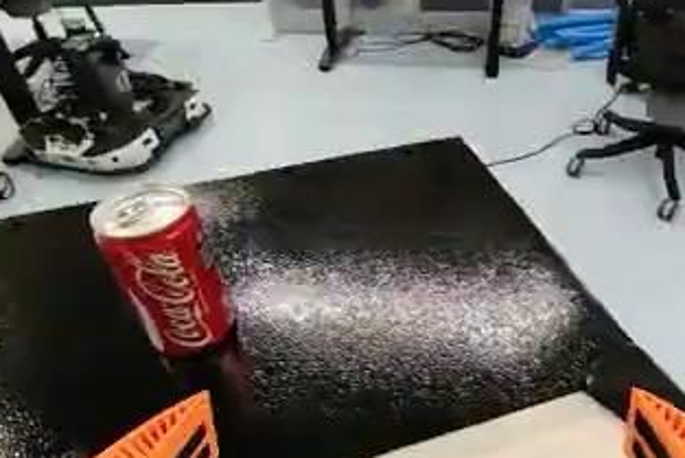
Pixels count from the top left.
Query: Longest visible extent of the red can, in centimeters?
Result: 10.7
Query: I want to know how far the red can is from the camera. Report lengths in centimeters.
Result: 29.1
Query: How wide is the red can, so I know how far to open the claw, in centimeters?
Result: 5.0
